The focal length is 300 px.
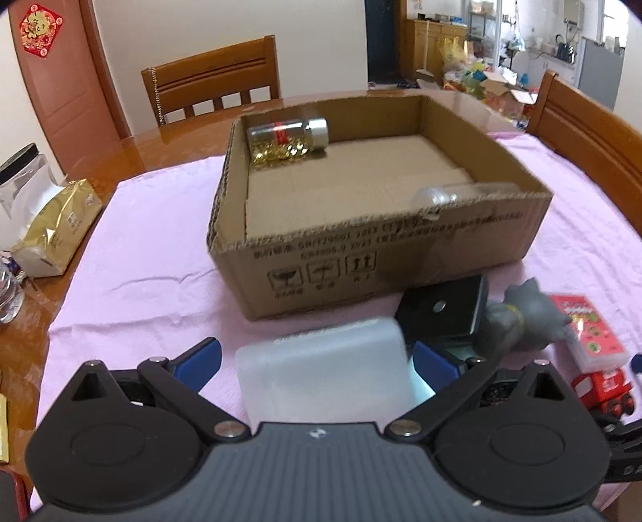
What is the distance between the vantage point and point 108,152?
0.51 meters

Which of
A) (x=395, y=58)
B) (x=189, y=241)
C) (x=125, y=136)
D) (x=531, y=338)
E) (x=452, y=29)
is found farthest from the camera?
(x=395, y=58)

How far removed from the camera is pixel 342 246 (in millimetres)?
170

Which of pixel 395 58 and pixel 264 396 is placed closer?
pixel 264 396

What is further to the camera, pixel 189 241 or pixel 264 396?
pixel 189 241

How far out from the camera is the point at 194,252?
0.27 metres

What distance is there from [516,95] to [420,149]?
2.92 meters

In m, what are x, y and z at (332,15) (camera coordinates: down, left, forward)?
(-1.603, -0.095, 1.386)

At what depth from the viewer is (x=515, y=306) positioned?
0.16 meters

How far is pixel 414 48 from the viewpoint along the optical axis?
2679 millimetres

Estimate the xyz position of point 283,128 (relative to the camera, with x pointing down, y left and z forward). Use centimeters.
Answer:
(-15.8, 3.9, 31.1)

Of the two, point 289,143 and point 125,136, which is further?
point 125,136

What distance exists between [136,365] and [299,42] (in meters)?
2.02

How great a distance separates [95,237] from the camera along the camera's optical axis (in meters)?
0.30

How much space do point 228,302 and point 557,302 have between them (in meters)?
0.26

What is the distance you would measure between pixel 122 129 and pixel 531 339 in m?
2.35

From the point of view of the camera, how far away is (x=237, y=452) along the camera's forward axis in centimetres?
4.9

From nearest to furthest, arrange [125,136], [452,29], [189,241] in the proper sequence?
1. [189,241]
2. [125,136]
3. [452,29]

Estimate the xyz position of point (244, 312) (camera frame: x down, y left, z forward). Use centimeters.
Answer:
(3.1, 5.1, 20.3)

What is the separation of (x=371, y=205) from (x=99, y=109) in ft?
6.82

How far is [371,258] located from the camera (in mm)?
183

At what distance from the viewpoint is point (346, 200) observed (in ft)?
0.89

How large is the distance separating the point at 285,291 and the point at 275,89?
73.8cm
